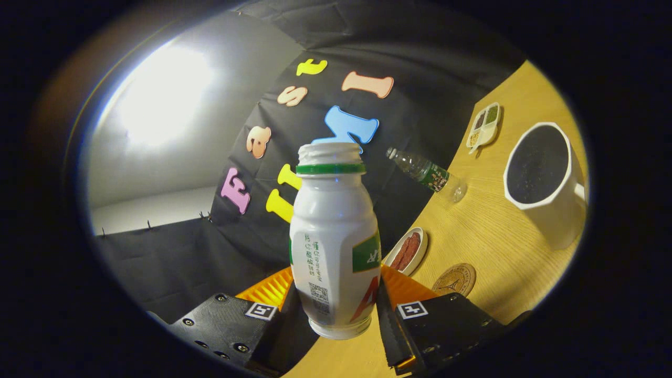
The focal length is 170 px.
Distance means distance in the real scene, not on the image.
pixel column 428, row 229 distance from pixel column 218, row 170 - 2300mm
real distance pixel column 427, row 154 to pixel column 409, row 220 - 351mm
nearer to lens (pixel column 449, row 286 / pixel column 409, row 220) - pixel column 449, row 286
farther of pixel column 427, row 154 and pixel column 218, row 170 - pixel column 218, row 170
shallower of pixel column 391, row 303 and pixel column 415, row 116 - pixel column 391, row 303
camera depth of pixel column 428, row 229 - 442mm
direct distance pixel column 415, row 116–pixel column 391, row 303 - 825mm
